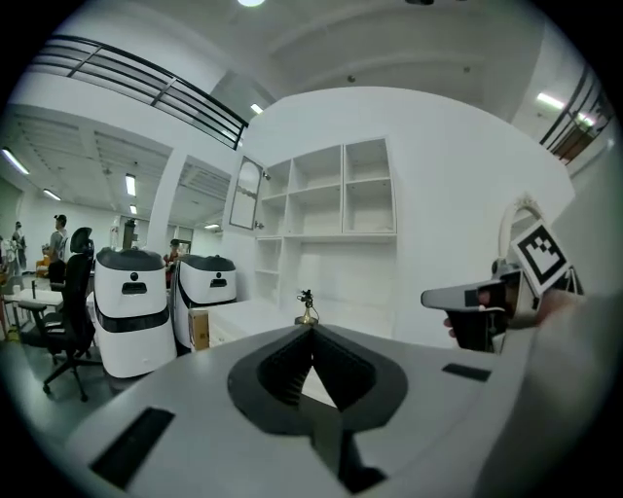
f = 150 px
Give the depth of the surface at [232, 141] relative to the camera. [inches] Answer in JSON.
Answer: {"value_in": 81.7}
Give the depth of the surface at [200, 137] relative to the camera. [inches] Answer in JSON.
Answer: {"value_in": 56.9}
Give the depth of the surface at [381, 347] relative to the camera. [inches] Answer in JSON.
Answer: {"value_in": 2.6}
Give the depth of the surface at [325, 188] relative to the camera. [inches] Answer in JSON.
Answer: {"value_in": 34.7}
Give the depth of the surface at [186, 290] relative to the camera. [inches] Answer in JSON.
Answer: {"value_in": 39.4}
